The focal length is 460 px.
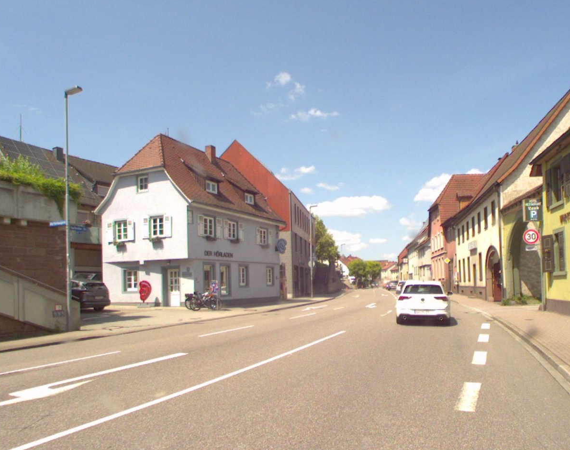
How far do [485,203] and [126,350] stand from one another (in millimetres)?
23191

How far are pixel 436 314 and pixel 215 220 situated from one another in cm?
1678

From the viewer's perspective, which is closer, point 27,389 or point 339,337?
point 27,389

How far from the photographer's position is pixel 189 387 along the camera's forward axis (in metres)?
6.46

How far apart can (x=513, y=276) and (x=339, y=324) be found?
39.3 ft

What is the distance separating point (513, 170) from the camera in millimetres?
23405

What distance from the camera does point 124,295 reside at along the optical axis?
27668 millimetres

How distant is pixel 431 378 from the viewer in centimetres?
683

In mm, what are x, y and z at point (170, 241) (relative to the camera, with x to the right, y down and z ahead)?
(-6227, 1013, 26118)

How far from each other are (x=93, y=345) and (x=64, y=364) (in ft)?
12.2

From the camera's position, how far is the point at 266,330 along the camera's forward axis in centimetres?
1430

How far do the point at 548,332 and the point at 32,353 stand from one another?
1315cm

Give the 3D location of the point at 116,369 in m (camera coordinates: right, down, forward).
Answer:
(-2.95, 2.54, 8.18)

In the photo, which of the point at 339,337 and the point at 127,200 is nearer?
the point at 339,337

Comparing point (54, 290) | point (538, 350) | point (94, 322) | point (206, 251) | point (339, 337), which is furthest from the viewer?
point (206, 251)

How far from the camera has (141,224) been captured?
89.5ft

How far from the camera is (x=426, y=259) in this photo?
197 ft

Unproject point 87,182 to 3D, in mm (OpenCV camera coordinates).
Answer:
(-14806, -2978, 36846)

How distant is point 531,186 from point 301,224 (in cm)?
2726

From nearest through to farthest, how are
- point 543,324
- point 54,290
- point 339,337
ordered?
point 339,337 → point 543,324 → point 54,290

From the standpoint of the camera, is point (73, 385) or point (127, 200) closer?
point (73, 385)

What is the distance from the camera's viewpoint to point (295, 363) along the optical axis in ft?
26.8

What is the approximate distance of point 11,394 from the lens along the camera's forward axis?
254 inches
